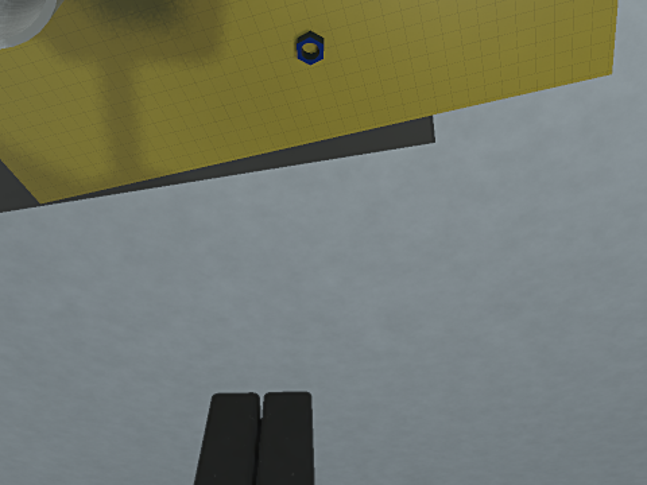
Would you say point <495, 276> is behind point <379, 8>, depth-wise, from the camera's view?
Answer: Yes
Which has more distance from the camera: point <126, 422> or the nut located at <310, 55>?
Answer: Point <126, 422>
What is the Euclidean distance between the nut located at <310, 55> and point <419, 341>?
Answer: 1.584 metres
